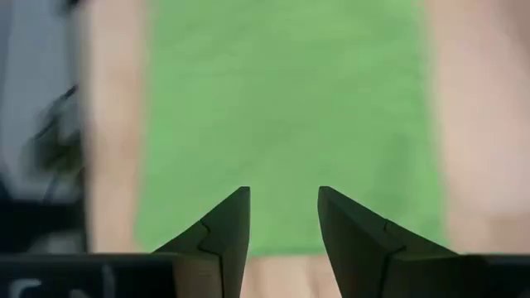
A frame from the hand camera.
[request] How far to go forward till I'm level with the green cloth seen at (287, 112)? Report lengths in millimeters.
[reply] Roughly 163 mm
